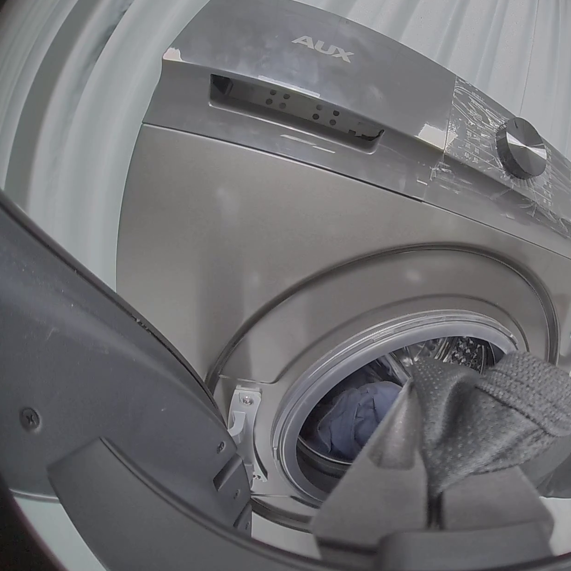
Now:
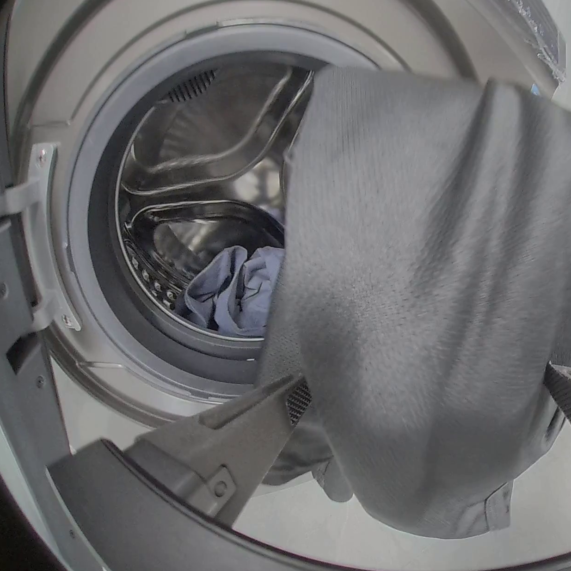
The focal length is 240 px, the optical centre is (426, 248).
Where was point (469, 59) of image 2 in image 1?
[546, 289]
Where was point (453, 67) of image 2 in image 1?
[534, 298]
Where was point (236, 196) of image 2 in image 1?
hidden
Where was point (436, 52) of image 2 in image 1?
[524, 294]
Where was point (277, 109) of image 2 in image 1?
hidden
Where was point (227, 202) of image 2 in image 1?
hidden
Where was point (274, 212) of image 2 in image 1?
hidden
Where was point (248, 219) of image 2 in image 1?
hidden
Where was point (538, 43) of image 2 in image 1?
out of view
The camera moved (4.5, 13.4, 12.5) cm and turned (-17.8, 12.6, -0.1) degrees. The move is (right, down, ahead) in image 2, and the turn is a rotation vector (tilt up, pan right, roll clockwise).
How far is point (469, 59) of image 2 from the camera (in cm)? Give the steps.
Same point in image 1: (546, 289)
Lens distortion: too large to triangulate
Estimated depth: about 18.4 cm
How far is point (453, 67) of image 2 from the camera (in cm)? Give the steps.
Same point in image 1: (534, 298)
Lens distortion: too large to triangulate
Estimated depth: about 18.5 cm
